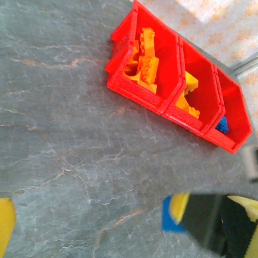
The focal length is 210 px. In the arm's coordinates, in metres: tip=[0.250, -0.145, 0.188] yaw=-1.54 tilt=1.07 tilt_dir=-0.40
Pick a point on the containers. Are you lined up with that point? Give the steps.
Containers: at (132, 88)
Where the gripper would land, going straight down: (16, 225)
Error right in the image ≈ 0.135 m
Error up in the image ≈ 0.210 m
Image right, in the arm's axes = (cos(yaw), sin(yaw)) = (cos(-1.54), sin(-1.54)) = (0.031, -1.000)
Image up, in the arm's axes = (-sin(yaw), cos(yaw)) = (1.000, 0.031)
Move = error right × image right + error up × image up = 0.135 × (0.031, -1.000) + 0.210 × (1.000, 0.031) = (0.214, -0.128) m
Target = tip + move = (0.250, -0.145) + (0.214, -0.128) = (0.464, -0.273) m
Distance to move = √(0.214² + (-0.128)²) = 0.249 m
Lined up (within 0.02 m)? 0.249 ≥ 0.02, so no
